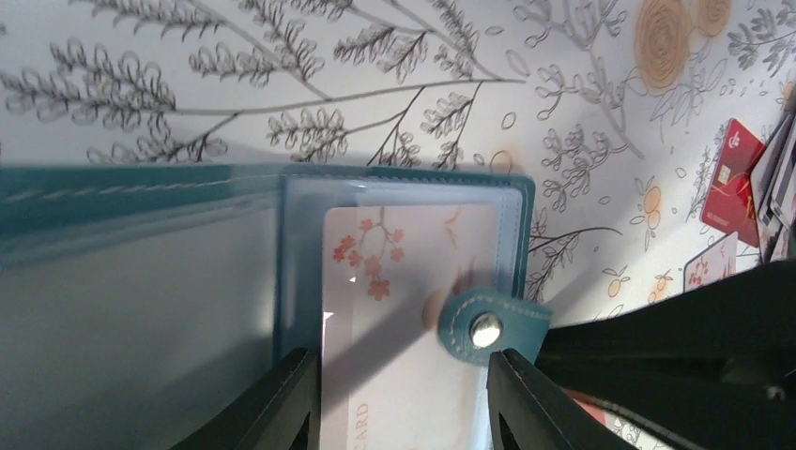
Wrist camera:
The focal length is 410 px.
Prompt: One statement says the card holder located at <161, 264> is right of the image centre; another says it is left. Which should be accepted, the second or the first?
Response: The second

Prompt: Reading the photo left to right like a line of English text, do you come to the card holder located at <161, 264> after or before the photo's centre?
Response: Before

Prompt: A robot computes the horizontal offset from the red card located at <727, 211> to the pale blossom-print card located at <410, 255> in image pixels, with x increasing rightward. Is that offset positive or negative?
Response: Negative

Prompt: If the image is cropped to the columns between its right edge and the pale blossom-print card located at <410, 255>'s center, is the red card located at <727, 211>'s center inside the crop?
Response: Yes

